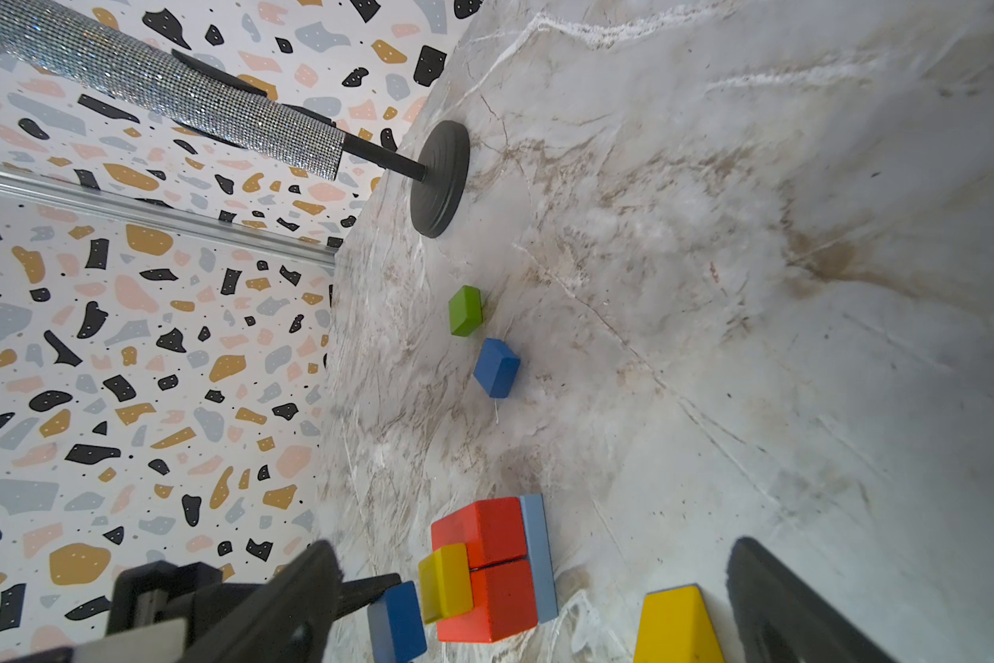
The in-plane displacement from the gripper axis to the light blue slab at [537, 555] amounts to 4 millimetres right and 119 millimetres down.
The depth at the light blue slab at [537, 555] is 224 millimetres.
